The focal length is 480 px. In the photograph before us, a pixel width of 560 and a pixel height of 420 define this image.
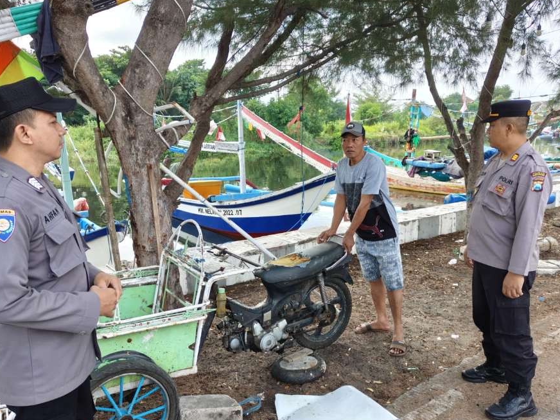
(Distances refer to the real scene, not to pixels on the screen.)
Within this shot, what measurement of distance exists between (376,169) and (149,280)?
69.1 inches

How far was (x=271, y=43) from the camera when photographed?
4567 mm

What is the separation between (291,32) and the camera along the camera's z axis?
15.2 ft

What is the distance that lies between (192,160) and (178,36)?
1236mm

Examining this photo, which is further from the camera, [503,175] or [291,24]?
[291,24]

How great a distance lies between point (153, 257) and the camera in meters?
3.46

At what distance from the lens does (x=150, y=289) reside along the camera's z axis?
3.13 metres

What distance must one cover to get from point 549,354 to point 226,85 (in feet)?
10.4

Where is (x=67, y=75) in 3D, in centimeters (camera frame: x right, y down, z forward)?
(-139, -87, 313)

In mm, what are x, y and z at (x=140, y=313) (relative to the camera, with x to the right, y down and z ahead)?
(-925, 683, 3138)

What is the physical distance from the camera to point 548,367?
10.8 feet

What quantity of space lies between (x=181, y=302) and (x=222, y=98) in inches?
74.7

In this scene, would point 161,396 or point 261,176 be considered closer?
point 161,396

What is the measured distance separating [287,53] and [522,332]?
3.36 metres

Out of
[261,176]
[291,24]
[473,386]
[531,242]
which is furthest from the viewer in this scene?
[261,176]

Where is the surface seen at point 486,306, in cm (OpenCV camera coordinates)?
(132, 62, 305)

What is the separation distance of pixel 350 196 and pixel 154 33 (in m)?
1.82

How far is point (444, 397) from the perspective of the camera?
2961 mm

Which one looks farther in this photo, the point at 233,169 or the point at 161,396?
the point at 233,169

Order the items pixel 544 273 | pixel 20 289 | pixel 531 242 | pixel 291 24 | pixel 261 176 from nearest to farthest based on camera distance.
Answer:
pixel 20 289, pixel 531 242, pixel 291 24, pixel 544 273, pixel 261 176

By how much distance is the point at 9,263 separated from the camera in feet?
4.57

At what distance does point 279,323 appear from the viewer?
10.1ft

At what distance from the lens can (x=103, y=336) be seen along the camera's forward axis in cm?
227
